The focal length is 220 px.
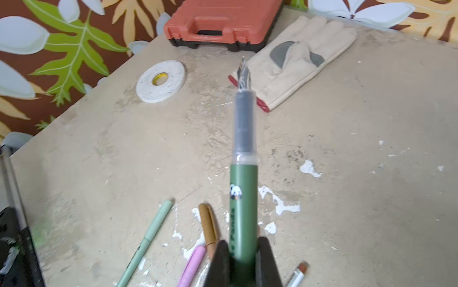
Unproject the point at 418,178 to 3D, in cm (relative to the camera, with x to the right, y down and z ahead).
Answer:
(24.6, 4.2, 27.9)

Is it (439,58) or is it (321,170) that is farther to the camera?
(439,58)

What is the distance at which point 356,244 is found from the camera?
0.870 feet

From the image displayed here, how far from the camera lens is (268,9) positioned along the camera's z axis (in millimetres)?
462

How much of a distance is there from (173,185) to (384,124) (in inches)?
13.67

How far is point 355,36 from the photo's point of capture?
0.41 m

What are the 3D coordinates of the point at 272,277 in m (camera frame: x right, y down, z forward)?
(0.015, 0.041, 0.075)

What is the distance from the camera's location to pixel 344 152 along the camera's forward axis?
1.054ft

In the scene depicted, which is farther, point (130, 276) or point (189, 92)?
point (189, 92)

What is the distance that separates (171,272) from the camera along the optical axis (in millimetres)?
310

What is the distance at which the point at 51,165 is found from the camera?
0.48m

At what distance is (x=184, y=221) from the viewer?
1.112ft

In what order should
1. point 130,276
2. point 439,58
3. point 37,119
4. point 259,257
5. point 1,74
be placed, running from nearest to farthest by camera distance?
point 259,257, point 130,276, point 439,58, point 1,74, point 37,119

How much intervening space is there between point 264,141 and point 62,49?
0.54m

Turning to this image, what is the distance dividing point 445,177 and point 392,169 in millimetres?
56

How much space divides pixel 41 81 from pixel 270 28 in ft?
1.86

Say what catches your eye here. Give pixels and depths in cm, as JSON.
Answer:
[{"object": "red case", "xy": [226, 16], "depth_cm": 48.5}]

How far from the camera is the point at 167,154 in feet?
1.35
